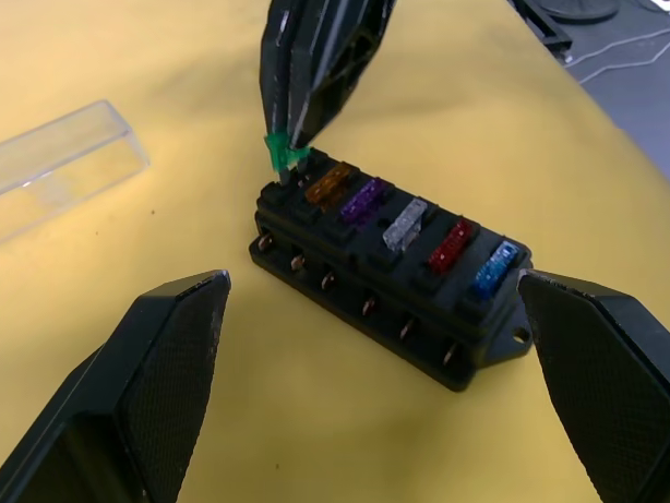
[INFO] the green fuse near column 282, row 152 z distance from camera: 5.9 inches
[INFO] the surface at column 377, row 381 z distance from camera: 5.7 inches
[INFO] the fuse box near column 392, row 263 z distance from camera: 5.4 inches
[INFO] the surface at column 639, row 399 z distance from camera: 2.4 inches
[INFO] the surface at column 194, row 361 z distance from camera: 3.1 inches
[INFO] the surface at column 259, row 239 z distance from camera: 6.7 inches
